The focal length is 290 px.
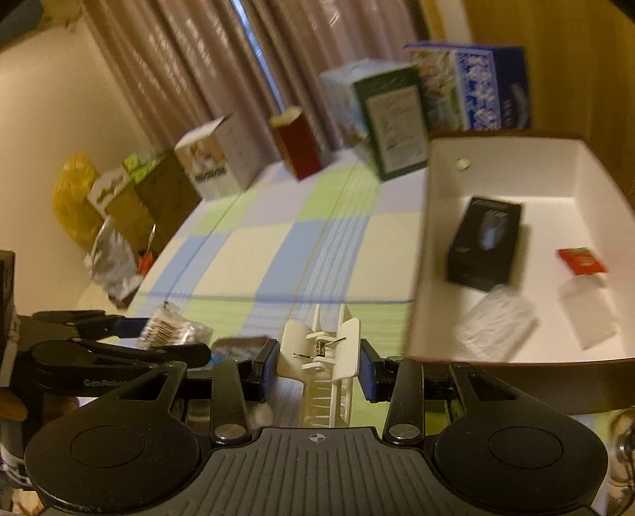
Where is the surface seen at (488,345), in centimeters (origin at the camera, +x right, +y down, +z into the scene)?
(16.4, 6.7, 24.5)

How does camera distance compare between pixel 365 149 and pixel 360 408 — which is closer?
pixel 360 408

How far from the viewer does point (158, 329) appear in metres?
0.23

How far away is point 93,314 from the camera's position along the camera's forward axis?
22.0 cm

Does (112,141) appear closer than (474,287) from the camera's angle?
No

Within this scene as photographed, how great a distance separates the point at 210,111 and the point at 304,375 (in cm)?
174.8

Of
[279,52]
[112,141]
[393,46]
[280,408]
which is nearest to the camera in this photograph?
[280,408]

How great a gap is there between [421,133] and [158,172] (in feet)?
4.04

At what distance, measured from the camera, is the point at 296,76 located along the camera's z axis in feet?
4.03

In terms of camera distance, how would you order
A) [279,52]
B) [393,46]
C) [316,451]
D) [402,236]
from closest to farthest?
[316,451]
[402,236]
[393,46]
[279,52]

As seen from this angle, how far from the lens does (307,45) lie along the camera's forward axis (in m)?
1.10

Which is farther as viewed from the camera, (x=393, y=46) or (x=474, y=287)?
(x=393, y=46)

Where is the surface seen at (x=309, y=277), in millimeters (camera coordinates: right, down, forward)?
(-10, 3, 433)

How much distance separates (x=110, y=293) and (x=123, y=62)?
151.2 centimetres

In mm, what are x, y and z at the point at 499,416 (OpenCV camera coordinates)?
(44, 34, 56)

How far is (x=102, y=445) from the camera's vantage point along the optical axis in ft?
0.14

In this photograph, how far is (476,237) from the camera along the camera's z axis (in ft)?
1.01

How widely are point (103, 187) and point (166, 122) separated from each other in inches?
26.28

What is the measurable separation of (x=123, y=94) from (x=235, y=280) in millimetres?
1917

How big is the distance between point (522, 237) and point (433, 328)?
191 millimetres

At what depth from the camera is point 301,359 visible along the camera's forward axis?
0.13 m

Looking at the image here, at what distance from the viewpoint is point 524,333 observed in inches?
9.76

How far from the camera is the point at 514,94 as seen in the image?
33.5cm
